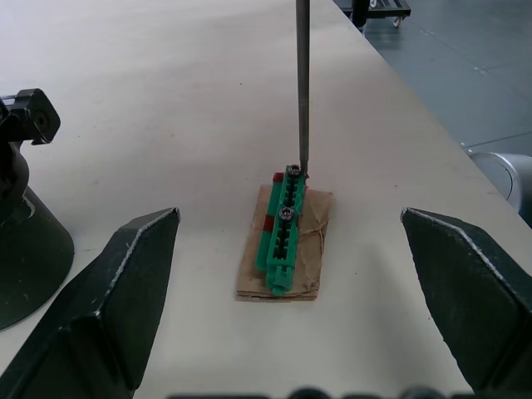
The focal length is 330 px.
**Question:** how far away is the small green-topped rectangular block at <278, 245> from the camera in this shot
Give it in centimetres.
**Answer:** 11.0 centimetres or so.

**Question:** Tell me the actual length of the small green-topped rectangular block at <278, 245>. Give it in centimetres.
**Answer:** It's 4.7 centimetres long.

